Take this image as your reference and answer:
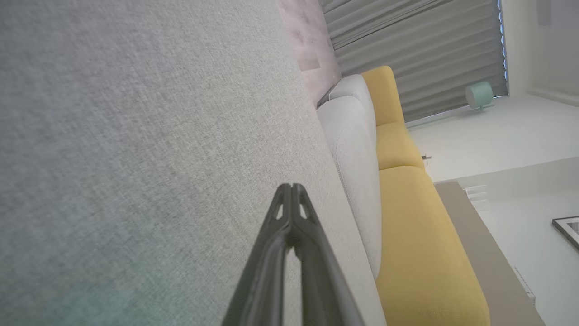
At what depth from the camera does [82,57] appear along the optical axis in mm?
99

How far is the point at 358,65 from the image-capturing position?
10.570 feet

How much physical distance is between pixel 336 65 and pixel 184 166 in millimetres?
3380

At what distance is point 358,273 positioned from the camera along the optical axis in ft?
1.31

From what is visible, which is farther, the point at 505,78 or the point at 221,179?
the point at 505,78

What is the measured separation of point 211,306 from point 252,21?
27.9 cm

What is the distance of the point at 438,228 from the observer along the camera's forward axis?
0.99 meters

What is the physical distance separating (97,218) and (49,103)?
52 mm

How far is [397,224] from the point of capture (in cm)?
109.3

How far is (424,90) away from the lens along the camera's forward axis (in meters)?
3.11

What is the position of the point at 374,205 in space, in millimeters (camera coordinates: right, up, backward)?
(338, -128, -880)

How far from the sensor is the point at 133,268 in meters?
0.10

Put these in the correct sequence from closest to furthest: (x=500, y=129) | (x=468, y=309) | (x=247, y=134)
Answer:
(x=247, y=134) → (x=468, y=309) → (x=500, y=129)

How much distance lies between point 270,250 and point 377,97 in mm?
2870

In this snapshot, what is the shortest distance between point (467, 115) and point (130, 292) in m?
3.66

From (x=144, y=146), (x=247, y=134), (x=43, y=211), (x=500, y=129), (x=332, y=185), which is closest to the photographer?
(x=43, y=211)

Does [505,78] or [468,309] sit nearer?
[468,309]

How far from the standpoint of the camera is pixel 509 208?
63.01 inches

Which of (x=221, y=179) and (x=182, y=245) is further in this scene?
(x=221, y=179)

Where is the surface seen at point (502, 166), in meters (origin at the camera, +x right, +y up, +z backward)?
(1.634, 0.050, -1.634)

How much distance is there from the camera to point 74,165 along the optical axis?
0.09 metres

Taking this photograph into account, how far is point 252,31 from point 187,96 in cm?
14.7

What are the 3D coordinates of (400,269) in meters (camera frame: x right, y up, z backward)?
(0.436, -0.379, -0.861)
